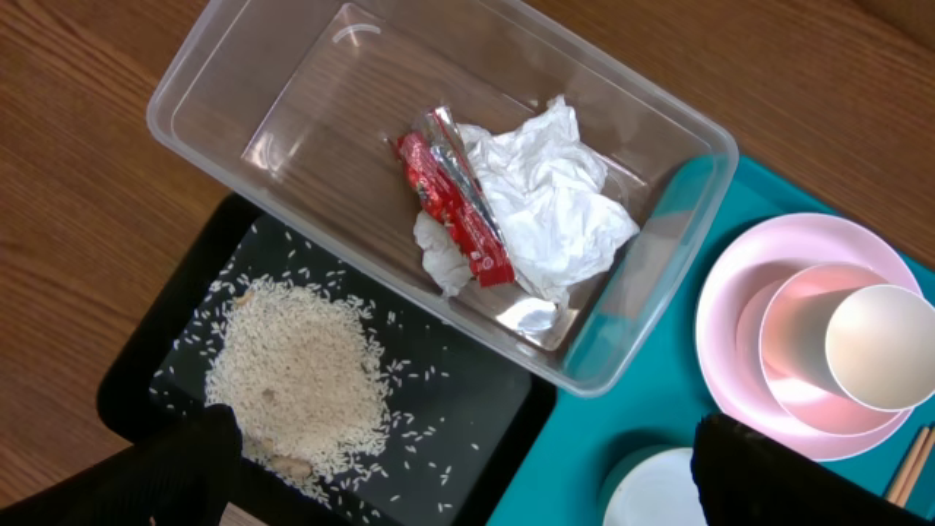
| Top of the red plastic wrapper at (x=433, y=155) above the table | 54 mm |
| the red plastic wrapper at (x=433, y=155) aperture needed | 39 mm |
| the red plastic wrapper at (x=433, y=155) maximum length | 123 mm |
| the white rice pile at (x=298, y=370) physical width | 134 mm |
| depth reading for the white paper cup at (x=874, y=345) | 286 mm |
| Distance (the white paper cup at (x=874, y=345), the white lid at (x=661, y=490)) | 175 mm |
